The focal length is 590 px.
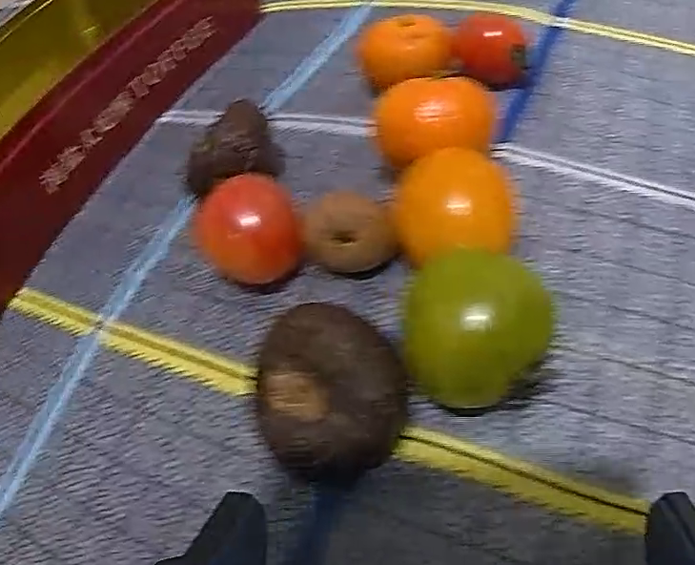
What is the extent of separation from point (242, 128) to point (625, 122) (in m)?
0.14

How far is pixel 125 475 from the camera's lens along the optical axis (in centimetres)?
15.3

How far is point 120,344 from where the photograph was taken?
7.22 inches

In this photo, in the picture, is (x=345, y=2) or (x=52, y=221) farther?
(x=345, y=2)

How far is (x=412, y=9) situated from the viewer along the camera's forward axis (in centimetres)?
28.9

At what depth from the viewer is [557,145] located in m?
0.20

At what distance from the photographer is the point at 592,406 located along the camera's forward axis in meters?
0.13

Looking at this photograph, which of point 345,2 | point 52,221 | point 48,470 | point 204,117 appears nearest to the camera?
point 48,470

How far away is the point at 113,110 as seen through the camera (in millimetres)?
244

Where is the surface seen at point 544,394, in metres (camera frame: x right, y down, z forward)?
(0.049, 0.028, 0.139)

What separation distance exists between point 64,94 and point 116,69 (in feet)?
0.10

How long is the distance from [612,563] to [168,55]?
0.904 feet

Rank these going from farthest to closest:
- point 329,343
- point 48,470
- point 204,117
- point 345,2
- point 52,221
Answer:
point 345,2
point 204,117
point 52,221
point 48,470
point 329,343

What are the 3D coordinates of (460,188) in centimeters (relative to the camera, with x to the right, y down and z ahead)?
(2.9, -2.5, 15.0)

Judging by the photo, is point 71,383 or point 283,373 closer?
point 283,373

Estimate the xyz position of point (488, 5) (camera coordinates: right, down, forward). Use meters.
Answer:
(0.068, -0.147, 0.278)

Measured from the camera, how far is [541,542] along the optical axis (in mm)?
116

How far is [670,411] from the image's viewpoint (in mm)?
127

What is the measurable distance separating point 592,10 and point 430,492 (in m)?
0.25

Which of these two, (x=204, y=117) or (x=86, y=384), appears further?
(x=204, y=117)

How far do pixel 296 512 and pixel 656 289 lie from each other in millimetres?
116

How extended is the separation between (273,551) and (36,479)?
86 mm

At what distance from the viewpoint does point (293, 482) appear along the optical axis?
14.0 cm
